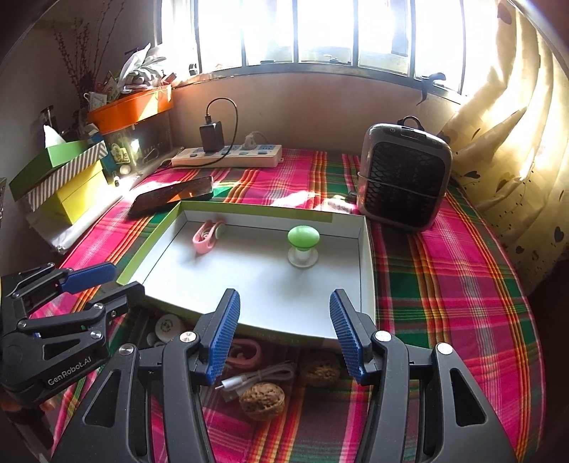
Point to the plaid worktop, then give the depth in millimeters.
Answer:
(444, 285), 199 millimeters

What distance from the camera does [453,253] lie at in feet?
0.768

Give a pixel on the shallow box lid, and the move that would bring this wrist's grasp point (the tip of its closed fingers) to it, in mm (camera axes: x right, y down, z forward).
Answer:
[366, 271], offset (77, -6, 64)

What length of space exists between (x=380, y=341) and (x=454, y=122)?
502mm

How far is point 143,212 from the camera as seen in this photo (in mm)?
310

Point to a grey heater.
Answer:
[403, 178]

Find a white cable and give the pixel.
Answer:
(255,379)

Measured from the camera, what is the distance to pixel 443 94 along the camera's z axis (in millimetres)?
318

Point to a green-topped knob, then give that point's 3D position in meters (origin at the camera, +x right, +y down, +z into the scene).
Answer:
[303,246], at (0.019, 0.007, 0.209)

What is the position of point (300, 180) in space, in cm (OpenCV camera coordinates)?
(3.1, -10.4, 37.7)

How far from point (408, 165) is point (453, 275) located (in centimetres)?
14.4

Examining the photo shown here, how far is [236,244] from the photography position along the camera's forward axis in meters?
0.255

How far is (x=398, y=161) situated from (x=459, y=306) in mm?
179

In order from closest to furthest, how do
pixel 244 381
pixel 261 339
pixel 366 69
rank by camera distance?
pixel 244 381 < pixel 261 339 < pixel 366 69

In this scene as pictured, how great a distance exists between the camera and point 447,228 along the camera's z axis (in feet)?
0.898

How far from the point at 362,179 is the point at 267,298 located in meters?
0.184

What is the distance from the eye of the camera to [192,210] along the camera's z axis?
0.277 meters

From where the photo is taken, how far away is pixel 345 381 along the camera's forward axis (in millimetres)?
140

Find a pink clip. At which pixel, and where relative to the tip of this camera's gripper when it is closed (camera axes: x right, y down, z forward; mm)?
[207, 237], offset (-86, -38, 111)

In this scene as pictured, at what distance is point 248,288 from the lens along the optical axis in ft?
0.690

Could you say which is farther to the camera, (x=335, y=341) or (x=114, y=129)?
(x=114, y=129)

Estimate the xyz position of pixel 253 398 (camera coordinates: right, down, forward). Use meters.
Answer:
(-0.019, 0.103, 0.113)

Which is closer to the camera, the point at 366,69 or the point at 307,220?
the point at 307,220
